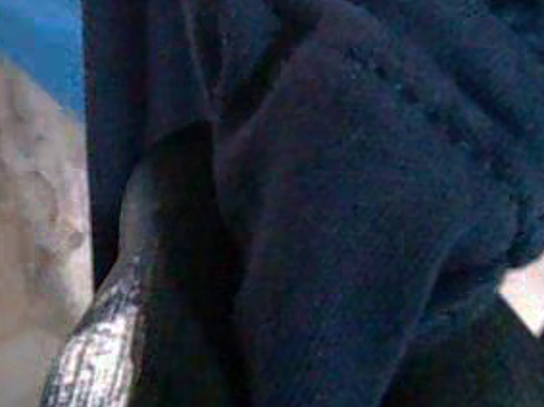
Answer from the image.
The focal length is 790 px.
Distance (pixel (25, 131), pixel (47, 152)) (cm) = 5.7
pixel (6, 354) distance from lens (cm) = 93.6
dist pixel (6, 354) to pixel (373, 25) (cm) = 95.7
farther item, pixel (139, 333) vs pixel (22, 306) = pixel (22, 306)
